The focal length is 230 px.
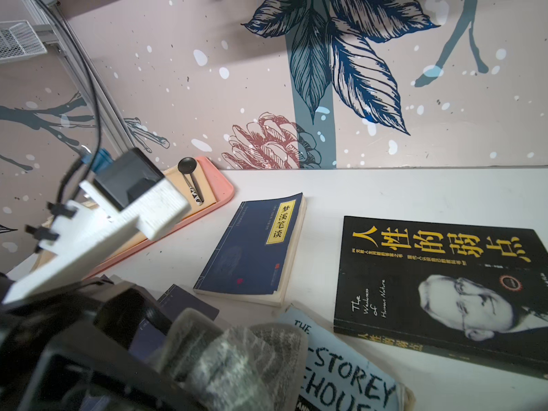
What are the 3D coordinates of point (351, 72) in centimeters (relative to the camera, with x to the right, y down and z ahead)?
(14.0, -22.2, 43.3)

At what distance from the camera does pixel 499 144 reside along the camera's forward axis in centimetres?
41.4

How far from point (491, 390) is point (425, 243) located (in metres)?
0.14

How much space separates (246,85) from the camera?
0.51 metres

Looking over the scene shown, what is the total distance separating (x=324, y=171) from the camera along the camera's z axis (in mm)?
511

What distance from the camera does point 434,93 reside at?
0.41 meters

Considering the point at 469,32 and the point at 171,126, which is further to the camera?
the point at 171,126

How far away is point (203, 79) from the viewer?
528 millimetres

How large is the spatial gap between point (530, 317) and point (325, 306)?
18.2cm

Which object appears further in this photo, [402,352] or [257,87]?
[257,87]

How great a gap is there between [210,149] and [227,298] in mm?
436

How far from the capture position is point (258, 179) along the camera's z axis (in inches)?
20.92

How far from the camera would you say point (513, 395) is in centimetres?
17.7

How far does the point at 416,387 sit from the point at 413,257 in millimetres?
131

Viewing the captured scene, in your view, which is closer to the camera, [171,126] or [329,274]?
[329,274]

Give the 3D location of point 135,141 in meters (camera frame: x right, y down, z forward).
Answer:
(-0.423, -0.179, 0.701)

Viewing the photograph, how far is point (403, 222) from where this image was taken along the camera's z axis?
32.2cm
